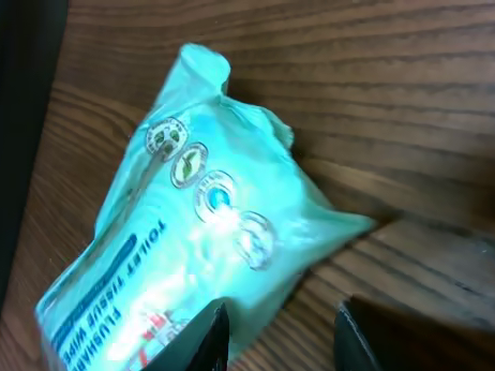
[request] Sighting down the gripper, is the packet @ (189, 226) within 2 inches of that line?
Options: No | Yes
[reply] Yes
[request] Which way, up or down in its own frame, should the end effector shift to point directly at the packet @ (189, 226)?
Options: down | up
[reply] up
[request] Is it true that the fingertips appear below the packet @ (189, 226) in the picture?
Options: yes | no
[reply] yes
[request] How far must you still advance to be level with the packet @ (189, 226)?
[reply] 7 millimeters
